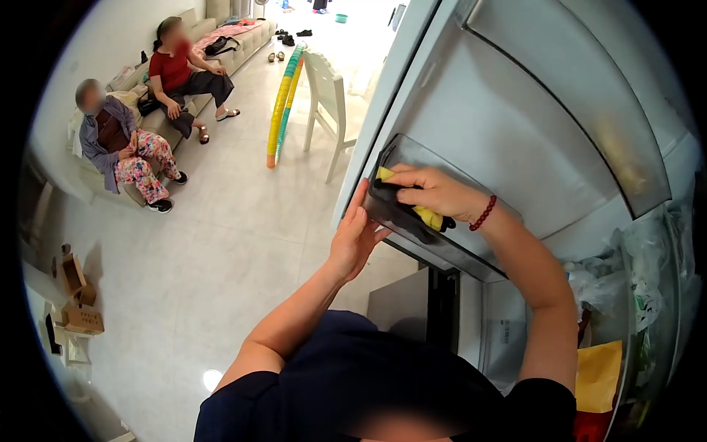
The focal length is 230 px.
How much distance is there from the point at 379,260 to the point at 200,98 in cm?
222.4

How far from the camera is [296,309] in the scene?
333 millimetres

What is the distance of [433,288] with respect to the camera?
710 millimetres

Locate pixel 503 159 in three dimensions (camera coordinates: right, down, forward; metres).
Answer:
(0.227, -0.101, 0.309)

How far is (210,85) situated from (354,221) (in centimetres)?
206.7

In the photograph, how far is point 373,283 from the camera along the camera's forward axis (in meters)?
1.533

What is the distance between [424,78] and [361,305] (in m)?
1.342

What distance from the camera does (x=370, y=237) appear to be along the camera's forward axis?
38.3cm

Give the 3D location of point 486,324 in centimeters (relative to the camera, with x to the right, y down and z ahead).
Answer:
(36.9, 30.8, 56.3)

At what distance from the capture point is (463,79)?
23.5cm

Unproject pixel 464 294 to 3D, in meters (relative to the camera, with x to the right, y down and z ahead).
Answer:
(0.327, 0.234, 0.659)

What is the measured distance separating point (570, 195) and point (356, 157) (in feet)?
1.278

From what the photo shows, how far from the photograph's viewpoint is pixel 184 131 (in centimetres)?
131.9

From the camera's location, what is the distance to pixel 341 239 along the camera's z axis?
340mm

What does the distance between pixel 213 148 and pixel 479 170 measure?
79.17 inches

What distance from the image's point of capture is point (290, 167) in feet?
6.211

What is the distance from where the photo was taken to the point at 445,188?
277 millimetres

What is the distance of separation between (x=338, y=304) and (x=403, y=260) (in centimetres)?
51.9
